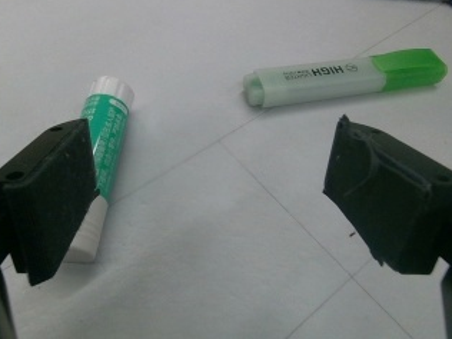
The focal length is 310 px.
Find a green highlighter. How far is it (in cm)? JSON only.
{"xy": [405, 69], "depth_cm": 18.2}
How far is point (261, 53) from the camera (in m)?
0.215
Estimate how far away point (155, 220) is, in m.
0.150
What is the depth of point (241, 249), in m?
0.141
